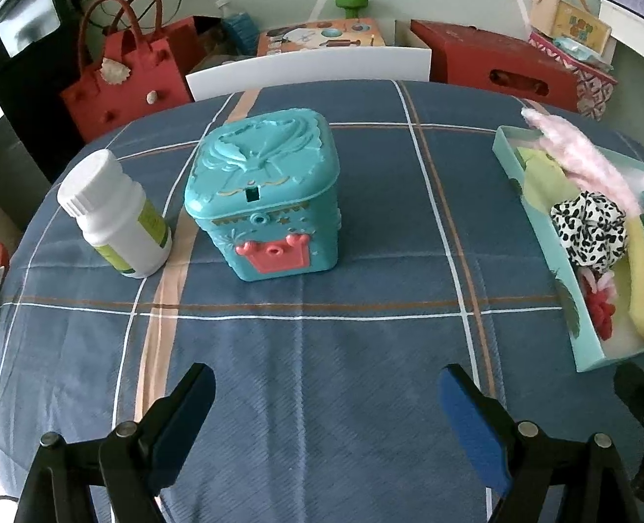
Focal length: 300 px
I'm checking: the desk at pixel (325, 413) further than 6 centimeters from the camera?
yes
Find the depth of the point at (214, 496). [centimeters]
12.3
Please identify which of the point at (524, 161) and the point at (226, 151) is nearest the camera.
point at (226, 151)
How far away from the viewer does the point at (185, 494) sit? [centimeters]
12.3
